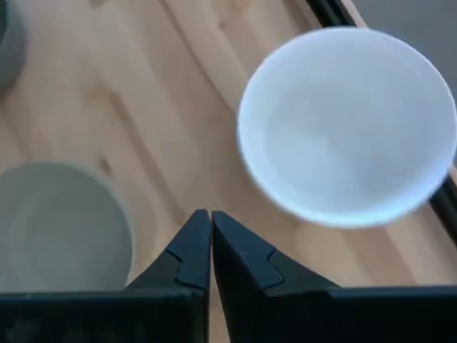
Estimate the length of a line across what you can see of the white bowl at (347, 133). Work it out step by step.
Physical size ≈ 16.0 cm
Opposite edges: (347, 28), (347, 228)
Apparent size = 228 − 28 = 200 px
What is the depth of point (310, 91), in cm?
30.5
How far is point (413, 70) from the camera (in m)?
0.235
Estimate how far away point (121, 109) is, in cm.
33.8
